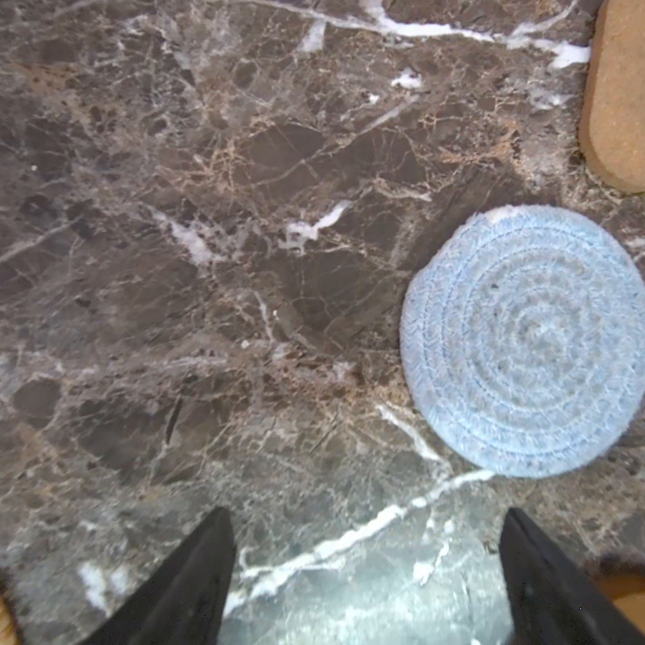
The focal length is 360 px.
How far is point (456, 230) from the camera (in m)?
0.153
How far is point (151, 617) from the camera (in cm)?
6.1
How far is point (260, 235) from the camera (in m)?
0.145
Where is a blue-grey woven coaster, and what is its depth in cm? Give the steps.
Pixel: (526, 325)
Endpoints: (442, 438), (620, 244)
Span in pixels = √((620 - 442)² + (438 - 244)²) = 263 px
Real span ≈ 10.8 cm
Depth = focal length · real span / span in pixels = 360 · 10.8 / 263 = 14.8 cm
